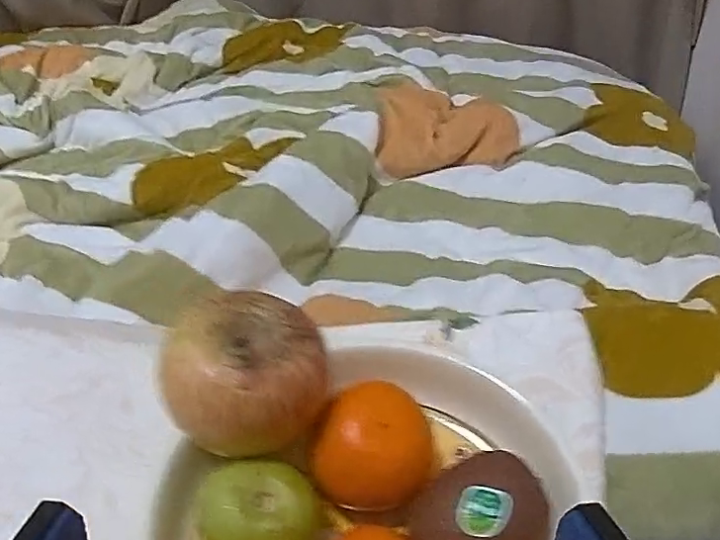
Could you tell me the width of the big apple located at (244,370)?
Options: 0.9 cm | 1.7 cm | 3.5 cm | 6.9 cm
6.9 cm
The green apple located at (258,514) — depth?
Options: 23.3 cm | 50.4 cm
23.3 cm
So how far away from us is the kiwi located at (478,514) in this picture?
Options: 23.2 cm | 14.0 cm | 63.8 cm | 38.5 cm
23.2 cm
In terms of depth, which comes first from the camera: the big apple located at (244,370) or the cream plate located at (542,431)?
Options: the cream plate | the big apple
the big apple
